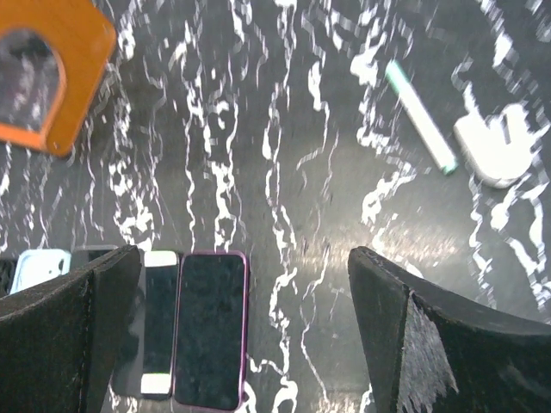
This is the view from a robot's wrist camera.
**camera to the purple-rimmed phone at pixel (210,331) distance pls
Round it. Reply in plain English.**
The depth of the purple-rimmed phone at pixel (210,331) is 35cm.

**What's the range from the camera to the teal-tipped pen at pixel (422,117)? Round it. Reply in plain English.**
The teal-tipped pen at pixel (422,117) sits 35cm from the camera.

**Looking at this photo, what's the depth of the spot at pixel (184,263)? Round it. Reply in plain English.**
The spot at pixel (184,263) sits 38cm from the camera.

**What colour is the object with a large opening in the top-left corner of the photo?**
orange

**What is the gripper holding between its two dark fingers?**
nothing

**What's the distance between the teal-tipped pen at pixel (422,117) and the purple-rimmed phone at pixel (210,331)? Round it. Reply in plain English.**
From the teal-tipped pen at pixel (422,117) to the purple-rimmed phone at pixel (210,331) it is 29cm.

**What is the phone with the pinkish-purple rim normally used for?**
It is used for making calls, sending messages and running apps.

